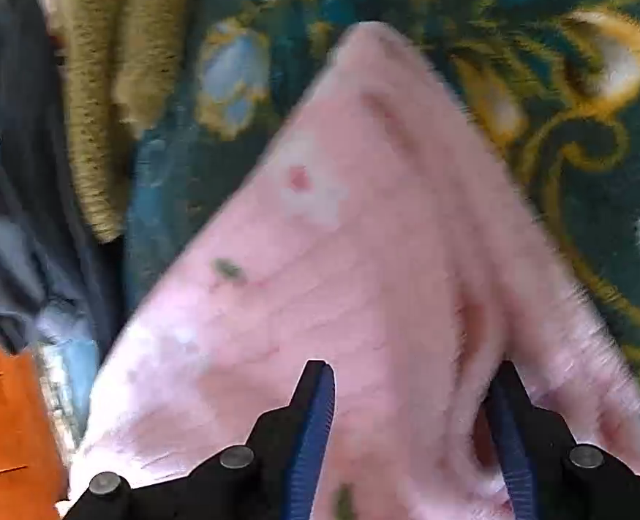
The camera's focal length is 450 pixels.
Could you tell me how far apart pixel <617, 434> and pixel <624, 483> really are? 3.9 cm
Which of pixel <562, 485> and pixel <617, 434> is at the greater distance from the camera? Pixel <617, 434>
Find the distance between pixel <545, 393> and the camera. 10.0 cm
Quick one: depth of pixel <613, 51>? 8.6 cm
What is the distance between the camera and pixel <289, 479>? 7.9 cm
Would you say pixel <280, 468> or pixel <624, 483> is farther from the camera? Pixel <280, 468>
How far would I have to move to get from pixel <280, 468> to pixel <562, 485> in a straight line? 5.4 cm
